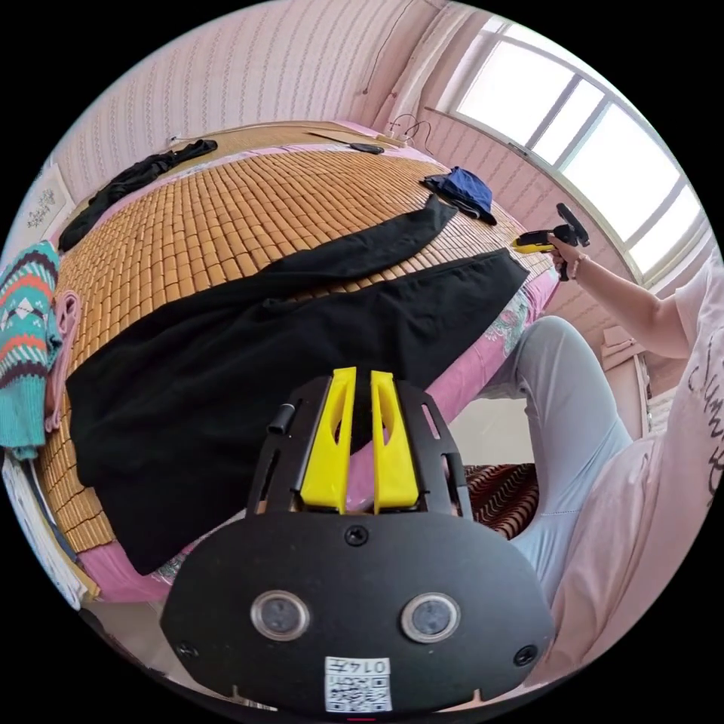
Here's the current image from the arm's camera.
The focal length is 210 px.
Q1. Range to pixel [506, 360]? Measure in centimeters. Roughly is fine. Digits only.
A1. 50

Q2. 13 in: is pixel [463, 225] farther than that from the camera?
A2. Yes

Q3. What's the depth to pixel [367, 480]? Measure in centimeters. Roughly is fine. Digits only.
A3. 25

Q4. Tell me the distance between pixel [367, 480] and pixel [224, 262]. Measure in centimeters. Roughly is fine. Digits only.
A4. 41

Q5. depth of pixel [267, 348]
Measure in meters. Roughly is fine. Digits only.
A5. 0.24

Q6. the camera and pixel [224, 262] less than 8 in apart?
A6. No

